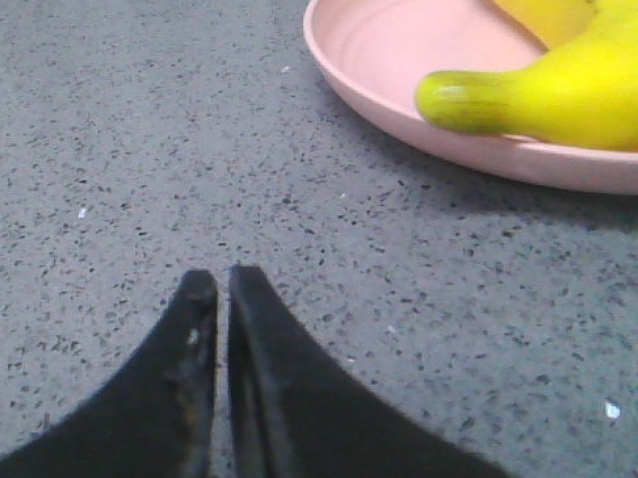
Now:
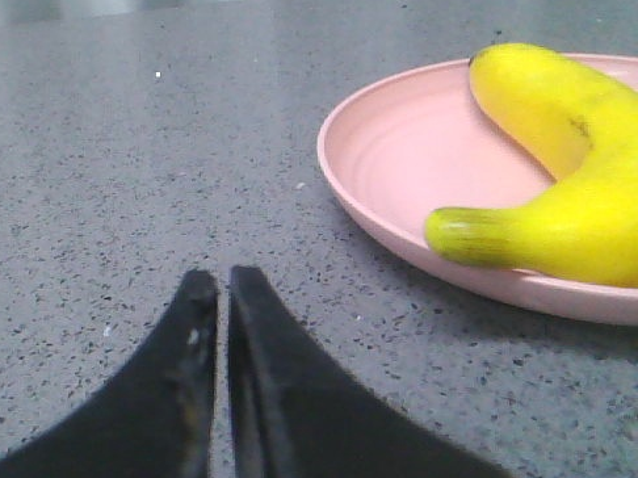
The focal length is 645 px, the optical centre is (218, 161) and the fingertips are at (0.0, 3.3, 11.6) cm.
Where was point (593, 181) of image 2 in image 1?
[596, 44]
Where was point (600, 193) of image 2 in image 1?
[603, 56]
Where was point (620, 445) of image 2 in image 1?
[610, 311]
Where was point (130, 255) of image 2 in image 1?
[107, 139]
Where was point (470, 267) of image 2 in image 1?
[463, 135]
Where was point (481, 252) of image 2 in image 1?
[475, 116]
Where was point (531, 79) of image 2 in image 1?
out of view
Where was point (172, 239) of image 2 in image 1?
[150, 124]
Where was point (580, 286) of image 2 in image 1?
[578, 152]
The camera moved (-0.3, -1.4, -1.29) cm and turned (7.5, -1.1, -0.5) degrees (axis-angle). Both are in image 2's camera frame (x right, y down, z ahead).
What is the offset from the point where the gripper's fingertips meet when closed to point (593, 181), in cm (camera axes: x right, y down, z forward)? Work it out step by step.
Match in image 1: (596, 44)
Lens distortion: small
Without the rotation = (596, 44) rotated by (-7.5, 1.1, 0.5) degrees = (608, 132)
Shift in y = 132 - 181 = -49 px
Pixels from centre = 132 - 161 = -29 px
Depth = (focal length * move down - pixels from centre * move ahead) / shift = (645 * (-1.4) - (-29) * (-1.29)) / (-49) = (-903 - 37.41) / (-49) = -940.41 / (-49) = 19.2 cm
Right of the camera ~ 11.0 cm
Down from the camera ~ 0.6 cm
Offset = (right, down, depth) - fingertips = (11.0, 0.6, 19.2) - (0.0, 3.3, 11.6) = (11.0, -2.7, 7.6) cm
Between the fingers? no
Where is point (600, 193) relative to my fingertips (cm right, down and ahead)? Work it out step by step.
Match in image 1: (603, 56)
Lens distortion: small
Without the rotation = (603, 56) rotated by (-7.5, 1.1, 0.5) degrees = (616, 144)
Shift in y = 144 - 193 = -49 px
Pixels from centre = 144 - 161 = -17 px
Depth = (focal length * move down - pixels from centre * move ahead) / shift = (645 * (-1.4) - (-17) * (-1.29)) / (-49) = (-903 - 21.93) / (-49) = -924.93 / (-49) = 18.9 cm
Right of the camera ~ 11.0 cm
Down from the camera ~ 0.9 cm
Offset = (right, down, depth) - fingertips = (11.0, 0.9, 18.9) - (0.0, 3.3, 11.6) = (11.0, -2.4, 7.3) cm
Between the fingers? no
